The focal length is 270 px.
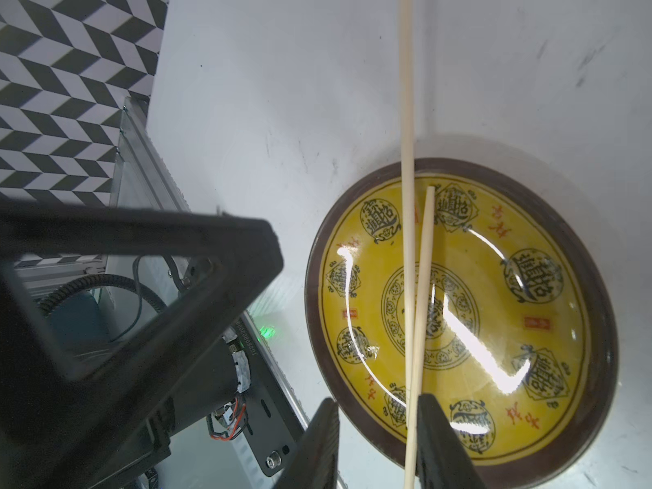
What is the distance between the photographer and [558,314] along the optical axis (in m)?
0.096

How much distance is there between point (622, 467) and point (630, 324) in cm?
5.6

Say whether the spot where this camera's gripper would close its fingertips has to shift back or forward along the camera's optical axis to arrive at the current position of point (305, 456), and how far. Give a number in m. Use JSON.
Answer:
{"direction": "back", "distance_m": 0.027}

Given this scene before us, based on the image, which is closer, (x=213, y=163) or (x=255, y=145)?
(x=255, y=145)

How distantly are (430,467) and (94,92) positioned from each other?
44.1cm

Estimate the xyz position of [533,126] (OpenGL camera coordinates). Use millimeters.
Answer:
(85, 45, -103)

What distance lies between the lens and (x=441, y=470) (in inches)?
2.32

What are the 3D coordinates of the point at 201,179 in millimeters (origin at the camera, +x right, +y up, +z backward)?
(-115, 57, -278)

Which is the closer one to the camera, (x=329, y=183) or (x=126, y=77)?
(x=329, y=183)

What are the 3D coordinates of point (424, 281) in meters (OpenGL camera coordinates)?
(0.048, -0.017, -0.127)

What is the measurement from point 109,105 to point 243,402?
0.347 meters

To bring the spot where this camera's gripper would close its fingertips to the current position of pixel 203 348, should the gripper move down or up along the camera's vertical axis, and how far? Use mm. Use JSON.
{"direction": "up", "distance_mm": 29}

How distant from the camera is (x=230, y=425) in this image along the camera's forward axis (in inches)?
10.05

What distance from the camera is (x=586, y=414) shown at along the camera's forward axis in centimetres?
8.8

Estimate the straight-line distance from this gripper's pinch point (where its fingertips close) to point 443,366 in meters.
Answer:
0.060

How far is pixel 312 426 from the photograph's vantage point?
76 millimetres

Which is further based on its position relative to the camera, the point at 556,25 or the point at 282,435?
the point at 282,435

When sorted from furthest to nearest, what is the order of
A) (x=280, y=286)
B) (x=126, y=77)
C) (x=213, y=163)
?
(x=126, y=77), (x=213, y=163), (x=280, y=286)

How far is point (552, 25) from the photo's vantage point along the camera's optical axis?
98mm

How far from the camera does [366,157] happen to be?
0.156m

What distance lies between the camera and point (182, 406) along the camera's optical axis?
204mm

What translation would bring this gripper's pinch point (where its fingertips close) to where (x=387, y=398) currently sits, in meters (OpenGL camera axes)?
(0.022, -0.027, -0.056)

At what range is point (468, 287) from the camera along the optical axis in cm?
11.9

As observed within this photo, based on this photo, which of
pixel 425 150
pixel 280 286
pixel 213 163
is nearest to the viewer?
pixel 425 150

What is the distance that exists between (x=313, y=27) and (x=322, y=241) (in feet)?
0.401

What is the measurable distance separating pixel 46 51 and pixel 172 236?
0.355 metres

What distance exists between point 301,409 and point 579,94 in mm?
238
